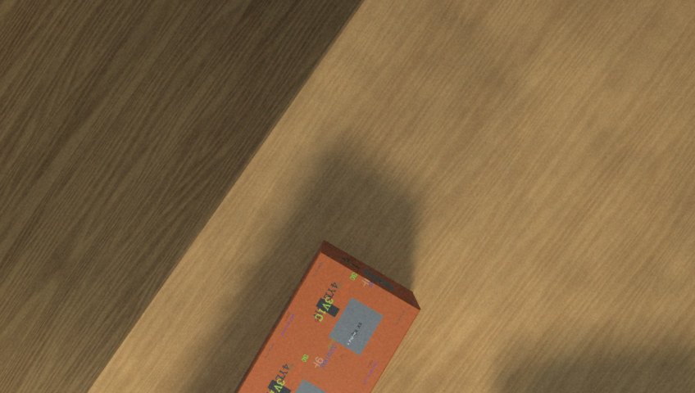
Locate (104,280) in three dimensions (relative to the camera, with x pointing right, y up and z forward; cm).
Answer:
(-41.2, -14.2, 142.4)

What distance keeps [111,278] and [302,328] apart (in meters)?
1.006

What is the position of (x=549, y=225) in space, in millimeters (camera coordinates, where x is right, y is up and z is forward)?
(134, -19, 556)

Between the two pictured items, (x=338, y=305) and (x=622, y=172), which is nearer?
(x=338, y=305)

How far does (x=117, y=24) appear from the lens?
4.603 ft

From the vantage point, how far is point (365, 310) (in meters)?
0.491

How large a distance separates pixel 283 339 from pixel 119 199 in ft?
3.251

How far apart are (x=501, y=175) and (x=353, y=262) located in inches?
4.54

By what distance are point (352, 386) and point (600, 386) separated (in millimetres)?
180

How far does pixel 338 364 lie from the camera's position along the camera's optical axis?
0.493 meters

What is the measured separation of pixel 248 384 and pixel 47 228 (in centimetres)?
103.1

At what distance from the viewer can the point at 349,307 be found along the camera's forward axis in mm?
491

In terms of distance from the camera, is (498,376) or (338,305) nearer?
(338,305)

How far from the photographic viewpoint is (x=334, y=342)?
492 mm

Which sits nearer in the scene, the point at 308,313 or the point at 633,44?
the point at 308,313

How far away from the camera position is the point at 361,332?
492 mm

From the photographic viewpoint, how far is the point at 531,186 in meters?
0.555

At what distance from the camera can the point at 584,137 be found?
553mm

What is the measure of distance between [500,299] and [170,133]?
0.958m

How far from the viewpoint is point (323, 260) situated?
0.490m

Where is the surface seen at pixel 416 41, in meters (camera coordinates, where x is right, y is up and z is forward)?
(0.045, 0.102, 0.550)
